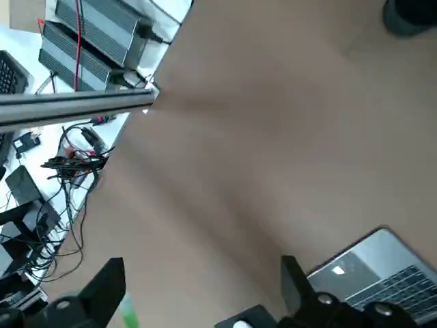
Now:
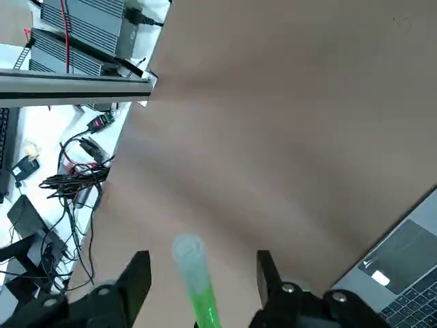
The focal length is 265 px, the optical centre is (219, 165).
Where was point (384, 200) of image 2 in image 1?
[337, 232]
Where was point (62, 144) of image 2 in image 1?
[64, 128]
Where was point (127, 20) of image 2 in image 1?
[138, 35]
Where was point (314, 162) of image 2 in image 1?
[286, 190]
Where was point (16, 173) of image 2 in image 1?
[17, 145]
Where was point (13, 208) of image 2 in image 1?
[12, 176]
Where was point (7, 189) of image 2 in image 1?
[7, 157]
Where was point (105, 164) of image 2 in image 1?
[103, 155]
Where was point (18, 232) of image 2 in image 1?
[14, 197]
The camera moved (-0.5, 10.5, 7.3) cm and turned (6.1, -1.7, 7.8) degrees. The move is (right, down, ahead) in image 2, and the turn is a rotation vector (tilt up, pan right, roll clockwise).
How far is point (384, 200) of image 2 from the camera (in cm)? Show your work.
Match in image 1: (337, 232)
Lens distortion: small
Corrected for the turn = (337, 232) rotated by (-6.1, 1.7, -7.8) degrees = (361, 246)
Disparity in y = 246 - 200 = 46 px
Pixels from centre = 246 - 165 = 81 px
Depth = (focal length * move down - pixels from centre * move ahead) / disparity = (265 * 10.5 - 81 * 7.3) / 46 = (2782.5 - 591.3) / 46 = 2191.2 / 46 = 47.6 cm
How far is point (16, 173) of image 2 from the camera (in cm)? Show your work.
Match in image 1: (17, 145)
Lens distortion: small
Corrected for the turn = (17, 145) rotated by (-6.1, 1.7, -7.8) degrees = (30, 200)
Disparity in y = 200 - 173 = 27 px
Pixels from centre = 200 - 165 = 35 px
Depth = (focal length * move down - pixels from centre * move ahead) / disparity = (265 * 10.5 - 35 * 7.3) / 27 = (2782.5 - 255.5) / 27 = 2527 / 27 = 93.6 cm
